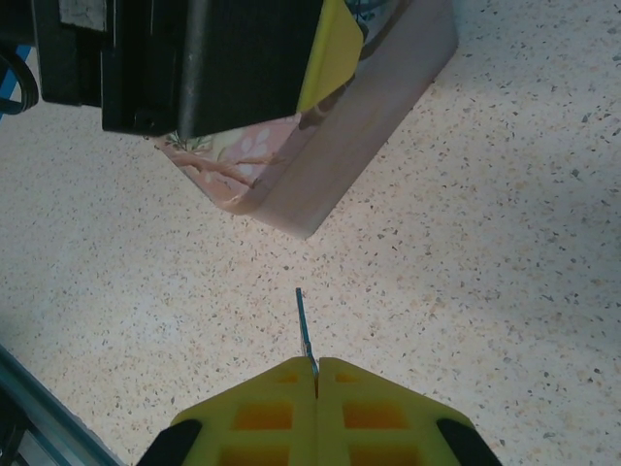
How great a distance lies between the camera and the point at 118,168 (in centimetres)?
39.1

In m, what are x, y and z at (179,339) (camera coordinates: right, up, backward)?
(-0.105, -0.081, -0.300)

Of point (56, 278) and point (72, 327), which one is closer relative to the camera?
point (72, 327)

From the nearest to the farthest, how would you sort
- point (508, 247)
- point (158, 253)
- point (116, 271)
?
point (508, 247)
point (158, 253)
point (116, 271)

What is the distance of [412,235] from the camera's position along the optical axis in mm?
234

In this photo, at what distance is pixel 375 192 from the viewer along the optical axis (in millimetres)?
252

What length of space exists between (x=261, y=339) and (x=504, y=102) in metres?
0.22

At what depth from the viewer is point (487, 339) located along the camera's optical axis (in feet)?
0.66

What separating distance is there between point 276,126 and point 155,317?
0.690 ft

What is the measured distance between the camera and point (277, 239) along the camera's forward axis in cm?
27.9

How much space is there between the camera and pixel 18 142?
20.18 inches

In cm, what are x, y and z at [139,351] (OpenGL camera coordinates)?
(-14.5, -9.7, -31.8)

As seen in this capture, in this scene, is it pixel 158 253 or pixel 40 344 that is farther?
pixel 40 344

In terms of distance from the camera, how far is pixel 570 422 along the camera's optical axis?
0.18m

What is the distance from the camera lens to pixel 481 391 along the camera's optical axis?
197 millimetres

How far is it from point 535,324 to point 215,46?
194mm

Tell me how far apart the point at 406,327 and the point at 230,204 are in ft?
0.40
